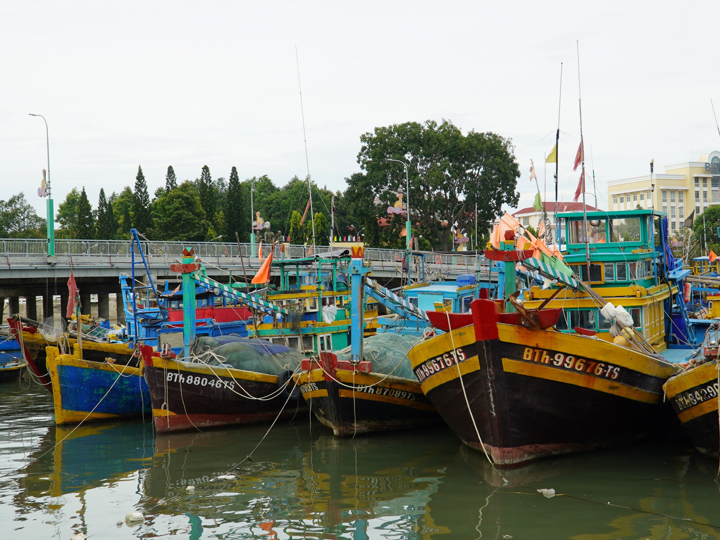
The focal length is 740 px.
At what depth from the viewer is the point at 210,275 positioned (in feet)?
144

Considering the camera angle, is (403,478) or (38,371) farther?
(38,371)

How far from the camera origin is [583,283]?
14.4m

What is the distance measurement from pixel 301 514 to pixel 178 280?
2786cm

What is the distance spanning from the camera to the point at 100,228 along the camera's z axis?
68605 mm

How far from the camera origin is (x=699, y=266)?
40614 millimetres

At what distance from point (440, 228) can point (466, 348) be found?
47079mm

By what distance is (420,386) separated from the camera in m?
15.8

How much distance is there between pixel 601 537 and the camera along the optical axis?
9628 mm

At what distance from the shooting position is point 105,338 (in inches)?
1150

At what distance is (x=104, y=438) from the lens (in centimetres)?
1781

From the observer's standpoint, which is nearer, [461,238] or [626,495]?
[626,495]

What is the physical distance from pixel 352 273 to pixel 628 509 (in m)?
7.77

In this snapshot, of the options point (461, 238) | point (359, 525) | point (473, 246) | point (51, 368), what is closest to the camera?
point (359, 525)

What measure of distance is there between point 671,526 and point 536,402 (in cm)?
300

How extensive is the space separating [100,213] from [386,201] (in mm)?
28524

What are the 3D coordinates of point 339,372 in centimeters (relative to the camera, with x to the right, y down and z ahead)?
(-42, 215, 1563)

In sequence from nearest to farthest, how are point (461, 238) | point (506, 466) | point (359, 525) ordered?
1. point (359, 525)
2. point (506, 466)
3. point (461, 238)

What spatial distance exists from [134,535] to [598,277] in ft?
35.3

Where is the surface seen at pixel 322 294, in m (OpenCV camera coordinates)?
(-1.05, 0.71, 21.13)

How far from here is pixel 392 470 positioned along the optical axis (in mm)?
13669

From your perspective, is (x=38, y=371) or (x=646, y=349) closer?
(x=646, y=349)

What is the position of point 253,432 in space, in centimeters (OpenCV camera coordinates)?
(-248, 380, 1761)
